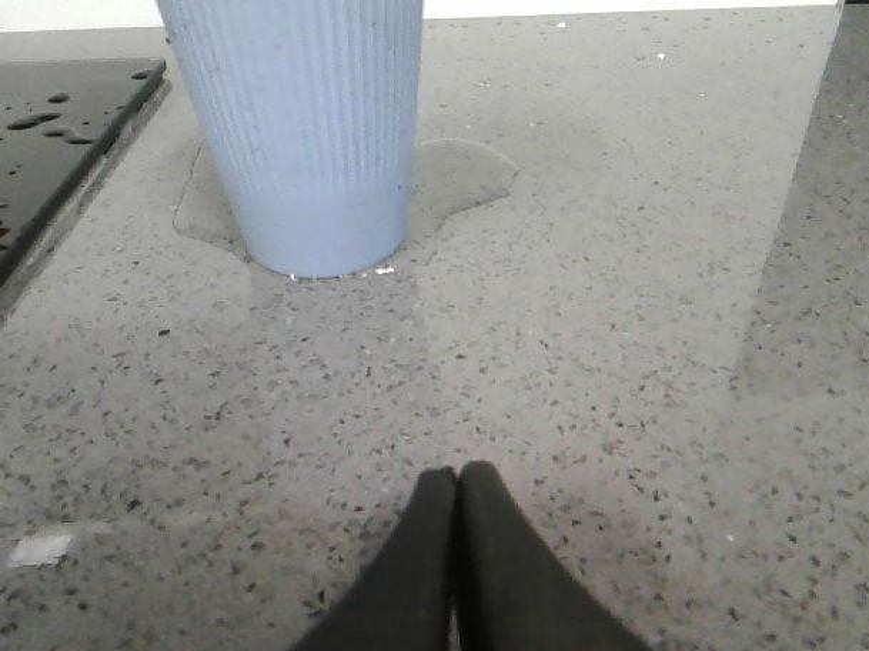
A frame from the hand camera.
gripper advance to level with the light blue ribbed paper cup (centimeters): 7.8
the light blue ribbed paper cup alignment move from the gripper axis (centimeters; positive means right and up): -3.7, 6.6
